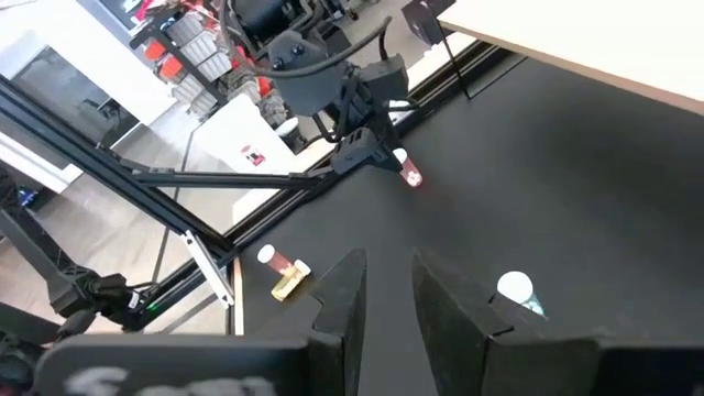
How far off is the white cap at pixel (514, 285) from the fingertips in each gripper direction? Right by 12.3 centimetres / down by 11.4 centimetres / forward by 15.4 centimetres.
